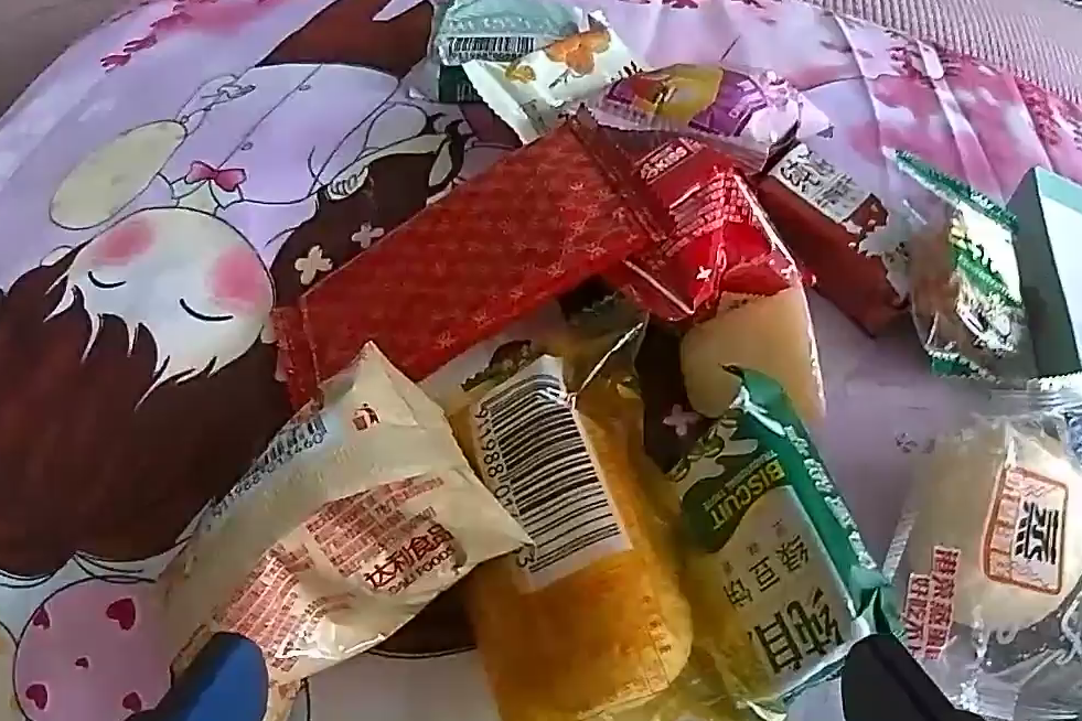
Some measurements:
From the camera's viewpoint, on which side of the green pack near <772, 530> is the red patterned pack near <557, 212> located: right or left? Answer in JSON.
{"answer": "left"}
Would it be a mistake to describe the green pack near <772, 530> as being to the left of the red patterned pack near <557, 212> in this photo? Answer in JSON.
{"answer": "yes"}
